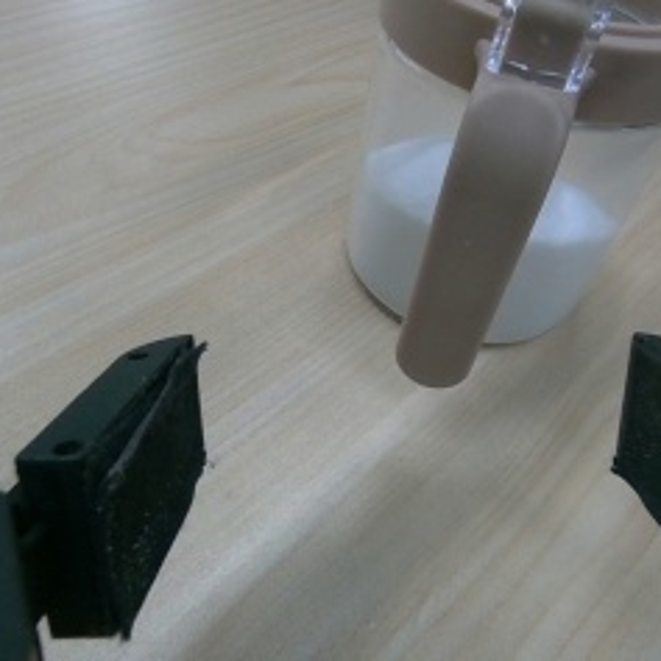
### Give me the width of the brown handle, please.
0.7 inches

